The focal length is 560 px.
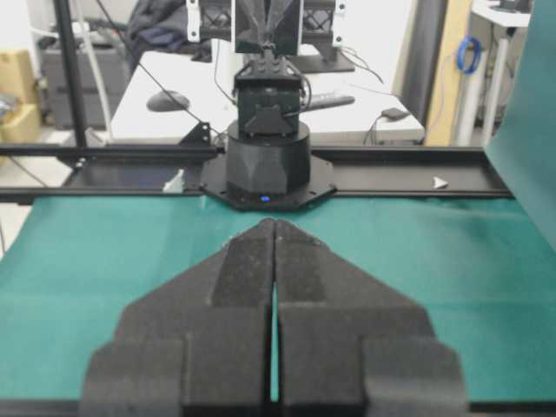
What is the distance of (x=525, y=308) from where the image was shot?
0.604 m

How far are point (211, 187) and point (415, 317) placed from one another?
72.6cm

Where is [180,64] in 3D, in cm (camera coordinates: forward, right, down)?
(144.0, -24.0, -38.8)

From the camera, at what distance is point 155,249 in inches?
27.22

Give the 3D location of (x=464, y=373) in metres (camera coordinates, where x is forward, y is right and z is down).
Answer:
(0.522, 0.176, 0.145)

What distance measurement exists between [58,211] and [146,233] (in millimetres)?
140

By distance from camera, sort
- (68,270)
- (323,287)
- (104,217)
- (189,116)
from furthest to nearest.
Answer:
(189,116) > (104,217) > (68,270) > (323,287)

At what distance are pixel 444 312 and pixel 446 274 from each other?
0.233 ft

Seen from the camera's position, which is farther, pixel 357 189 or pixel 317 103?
pixel 317 103

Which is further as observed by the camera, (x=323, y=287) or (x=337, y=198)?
(x=337, y=198)

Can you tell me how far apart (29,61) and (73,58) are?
263.8cm

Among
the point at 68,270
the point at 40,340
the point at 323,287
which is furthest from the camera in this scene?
the point at 68,270

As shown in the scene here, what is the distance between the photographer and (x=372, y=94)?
1265 mm

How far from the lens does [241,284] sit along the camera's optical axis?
10.3 centimetres

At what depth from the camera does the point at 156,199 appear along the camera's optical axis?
80.0 centimetres

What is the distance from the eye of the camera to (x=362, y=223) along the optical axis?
2.476 ft

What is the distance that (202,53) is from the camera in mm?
1501

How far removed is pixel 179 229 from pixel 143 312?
0.650m

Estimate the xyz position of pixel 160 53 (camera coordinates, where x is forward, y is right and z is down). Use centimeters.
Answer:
(153.8, -31.1, -44.5)

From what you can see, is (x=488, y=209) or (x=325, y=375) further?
(x=488, y=209)

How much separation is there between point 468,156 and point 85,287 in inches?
25.39

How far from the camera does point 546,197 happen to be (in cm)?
67.7

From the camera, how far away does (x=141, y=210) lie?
30.42 inches
